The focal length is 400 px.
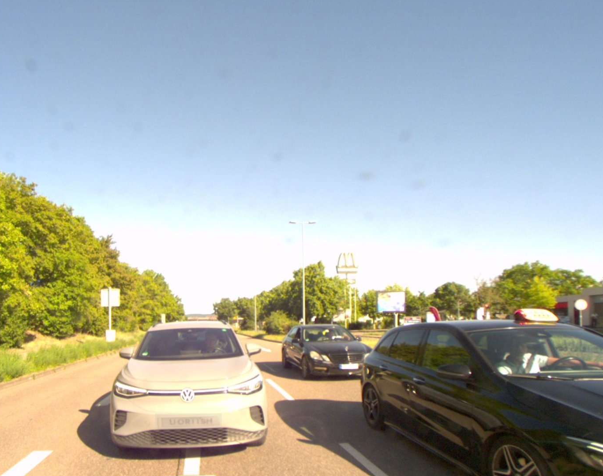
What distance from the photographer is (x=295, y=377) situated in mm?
11722

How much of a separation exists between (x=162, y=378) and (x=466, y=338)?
342 centimetres

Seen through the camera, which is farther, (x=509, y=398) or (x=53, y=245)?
(x=53, y=245)

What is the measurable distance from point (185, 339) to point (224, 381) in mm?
1436

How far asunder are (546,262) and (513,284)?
9.35 metres

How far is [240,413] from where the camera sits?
4.05m

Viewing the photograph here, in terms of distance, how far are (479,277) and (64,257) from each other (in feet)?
124

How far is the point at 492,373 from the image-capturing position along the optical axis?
5.13 meters

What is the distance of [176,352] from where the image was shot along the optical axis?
5.15 m

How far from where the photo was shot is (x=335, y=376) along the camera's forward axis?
1017 cm

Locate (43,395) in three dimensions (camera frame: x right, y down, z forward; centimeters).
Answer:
(-651, 384, 852)

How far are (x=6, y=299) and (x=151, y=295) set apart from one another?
53736 mm

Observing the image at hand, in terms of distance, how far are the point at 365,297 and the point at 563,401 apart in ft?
268

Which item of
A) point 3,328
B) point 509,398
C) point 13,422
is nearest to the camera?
point 509,398

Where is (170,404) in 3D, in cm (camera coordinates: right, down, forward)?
(-135, 171, 381)

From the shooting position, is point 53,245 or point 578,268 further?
point 578,268

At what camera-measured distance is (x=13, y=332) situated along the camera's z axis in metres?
17.1

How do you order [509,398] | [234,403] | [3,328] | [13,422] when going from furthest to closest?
[3,328]
[13,422]
[234,403]
[509,398]

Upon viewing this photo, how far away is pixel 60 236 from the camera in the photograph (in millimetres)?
28049

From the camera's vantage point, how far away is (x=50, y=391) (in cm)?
889

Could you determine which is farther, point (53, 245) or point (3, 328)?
point (53, 245)

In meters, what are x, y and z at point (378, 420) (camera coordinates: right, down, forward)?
(1.02, 2.47, 5.51)

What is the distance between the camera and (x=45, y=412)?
6.68 metres
